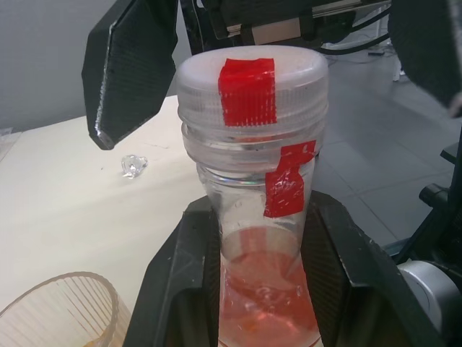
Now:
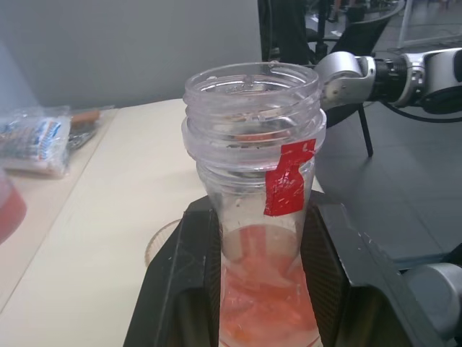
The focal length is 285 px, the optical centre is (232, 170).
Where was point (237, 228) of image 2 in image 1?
moved
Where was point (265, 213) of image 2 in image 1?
moved
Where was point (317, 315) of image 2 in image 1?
on the gripper
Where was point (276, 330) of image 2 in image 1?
moved
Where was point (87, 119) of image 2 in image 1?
out of view
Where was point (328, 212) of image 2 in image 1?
on the gripper
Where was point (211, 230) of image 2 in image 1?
on the gripper
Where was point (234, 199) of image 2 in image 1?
moved
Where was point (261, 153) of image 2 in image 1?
moved
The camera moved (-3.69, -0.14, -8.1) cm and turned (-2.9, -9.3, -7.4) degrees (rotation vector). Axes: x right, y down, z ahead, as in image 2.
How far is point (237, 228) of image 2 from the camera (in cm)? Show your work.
In image 1: it moved, so can't triangulate
Depth ~ 7.7 cm
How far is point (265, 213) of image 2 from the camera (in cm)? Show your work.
In image 1: it moved, so can't triangulate
Depth ~ 7.1 cm
